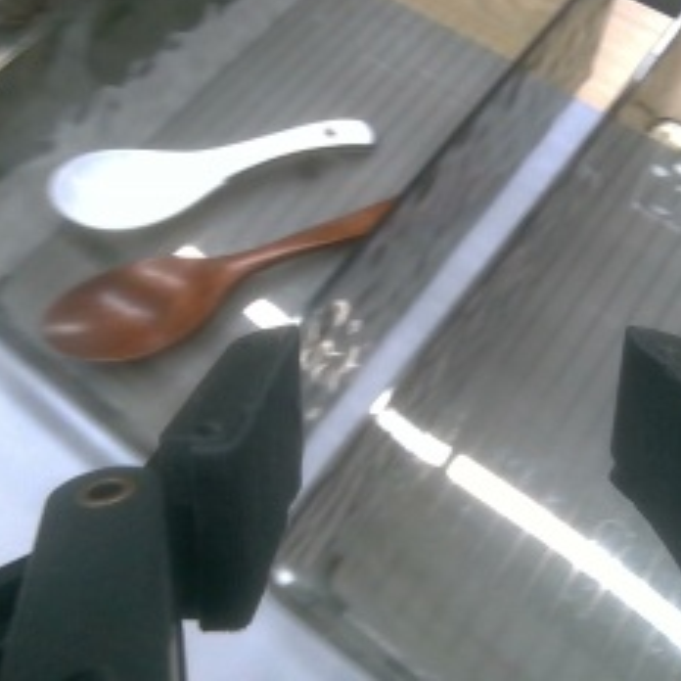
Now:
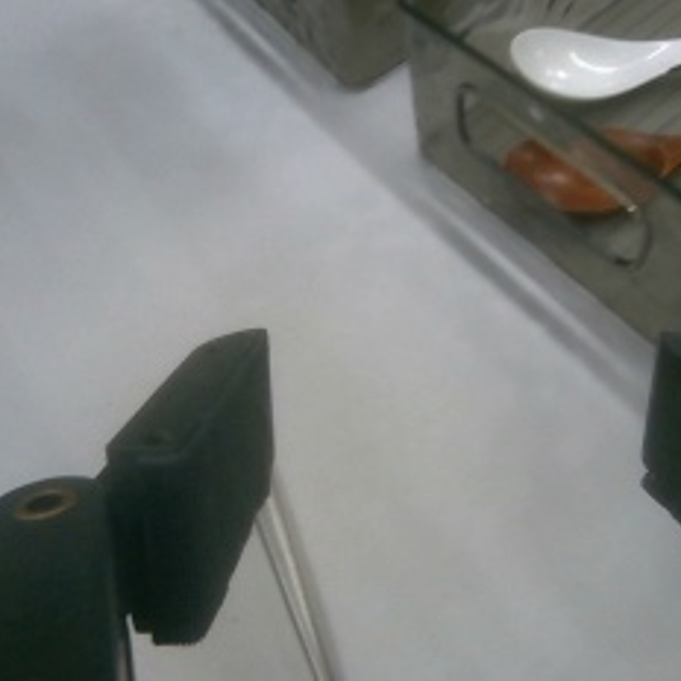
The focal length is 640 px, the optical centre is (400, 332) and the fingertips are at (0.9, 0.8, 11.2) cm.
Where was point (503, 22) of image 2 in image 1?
[38, 161]
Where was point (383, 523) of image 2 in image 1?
out of view
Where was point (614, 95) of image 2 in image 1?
[177, 215]
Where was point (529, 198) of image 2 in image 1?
[80, 363]
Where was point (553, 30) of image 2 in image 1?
[108, 153]
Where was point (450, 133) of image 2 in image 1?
out of view
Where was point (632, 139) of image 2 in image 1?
[184, 266]
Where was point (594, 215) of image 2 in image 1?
[155, 356]
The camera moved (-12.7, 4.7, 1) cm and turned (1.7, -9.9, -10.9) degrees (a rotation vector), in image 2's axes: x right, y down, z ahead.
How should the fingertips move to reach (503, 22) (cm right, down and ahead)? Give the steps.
In image 1: (38, 161)
Lens distortion: small
With the camera's turn undone = (38, 161) rotated by (-1.7, 9.9, 10.9) degrees = (207, 143)
Shift in x = 207 - 503 = -296 px
Pixels from centre = 207 - 400 = -193 px
Depth = (focal length · move right - pixels from centre · move ahead) / shift = (640 · (-12.7) - (-193) · 1) / (-296) = (-8128 - (-193)) / (-296) = -7935 / (-296) = 26.8 cm
Right of the camera = (x - centre x) · depth / focal length = (503 - 400) · 26.8 / 640 = 4.3 cm
Down from the camera = (y - centre y) · depth / focal length = (22 - 332) · 26.8 / 640 = -13.0 cm
From the fingertips = (right, down, depth) - fingertips = (4.3, -13.0, 26.8) - (0.9, 0.8, 11.2) = (3.4, -13.8, 15.6) cm
Is that point where the fingertips would close? no
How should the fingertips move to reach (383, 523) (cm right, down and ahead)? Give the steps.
In image 1: out of view, so can't triangulate
Estimated depth ≈ 21.3 cm
Right of the camera = (x - centre x) · depth / focal length = (383 - 400) · 21.3 / 640 = -0.6 cm
Down from the camera = (y - centre y) · depth / focal length = (523 - 332) · 21.3 / 640 = 6.4 cm
From the fingertips = (right, down, depth) - fingertips = (-0.6, 6.4, 21.3) - (0.9, 0.8, 11.2) = (-1.5, 5.6, 10.1) cm
Is that point where the fingertips would close? no
